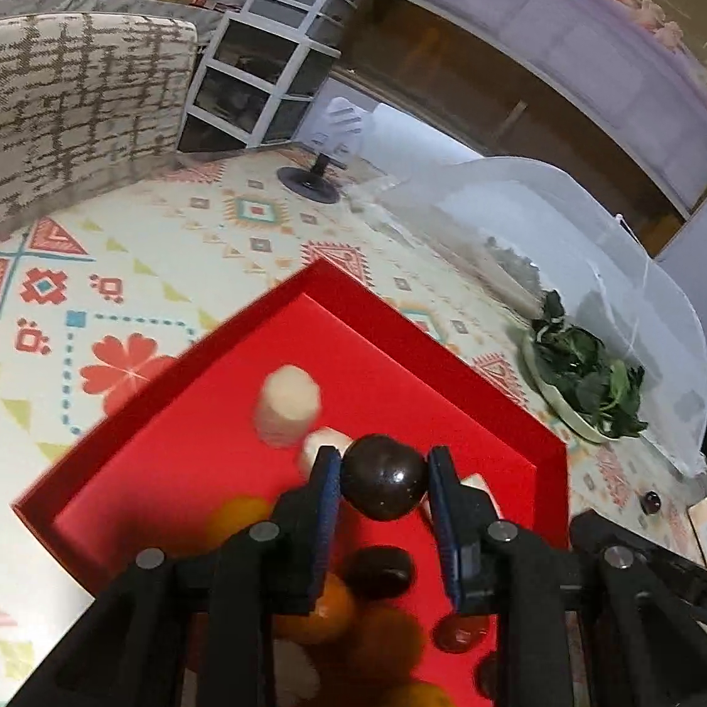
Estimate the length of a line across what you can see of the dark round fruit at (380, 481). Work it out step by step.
Actual span ~ 2.7 cm
Edge pixels: (365, 517), (399, 440)
Span in pixels = sqrt((399 - 365)**2 + (517 - 440)**2) = 84 px
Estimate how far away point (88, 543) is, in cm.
10.2
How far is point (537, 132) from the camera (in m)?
1.241
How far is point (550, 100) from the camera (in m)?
1.152
